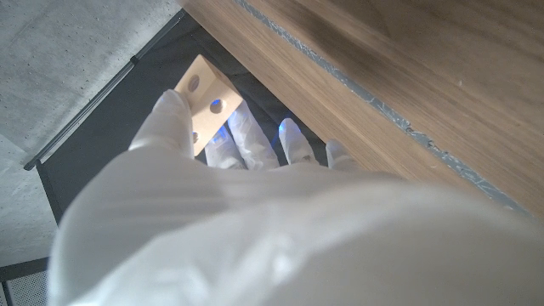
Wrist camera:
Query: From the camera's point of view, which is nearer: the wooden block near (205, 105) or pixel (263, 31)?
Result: The wooden block near (205, 105)
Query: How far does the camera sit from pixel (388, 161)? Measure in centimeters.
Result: ~29.0 centimeters
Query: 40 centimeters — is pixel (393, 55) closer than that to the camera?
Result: Yes
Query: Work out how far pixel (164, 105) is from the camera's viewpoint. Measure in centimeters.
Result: ~9.5 centimeters
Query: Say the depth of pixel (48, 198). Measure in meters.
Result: ~0.689 meters
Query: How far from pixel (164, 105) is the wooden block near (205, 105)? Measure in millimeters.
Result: ~28 millimeters
